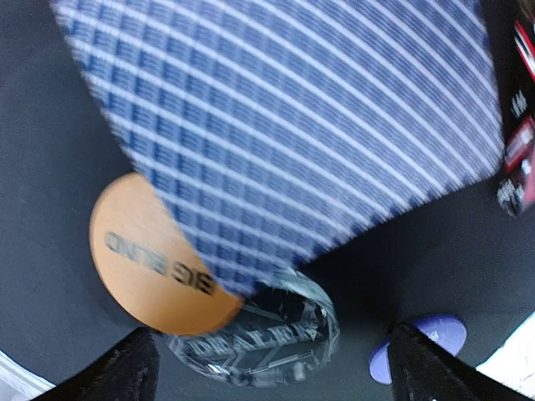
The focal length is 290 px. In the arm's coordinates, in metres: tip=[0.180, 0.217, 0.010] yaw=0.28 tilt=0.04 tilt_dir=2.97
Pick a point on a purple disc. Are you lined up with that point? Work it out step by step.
Purple disc: at (445, 329)
Going straight down, the gripper lands at: (272, 344)
Error right in the picture ≈ 0.072 m
Error up in the picture ≈ -0.004 m
Picture right, in the arm's axes = (cos(yaw), sin(yaw)) = (cos(0.28), sin(0.28)) = (0.961, 0.276)
Picture up, in the arm's axes = (-sin(yaw), cos(yaw)) = (-0.276, 0.961)
Move = error right × picture right + error up × picture up = 0.072 × (0.961, 0.276) + (-0.004) × (-0.276, 0.961) = (0.070, 0.016) m
New position = tip + move = (0.180, 0.217) + (0.070, 0.016) = (0.250, 0.233) m
Length of the move = √(0.070² + 0.016²) = 0.072 m
Lined up (within 0.02 m)? 0.072 ≥ 0.02, so no
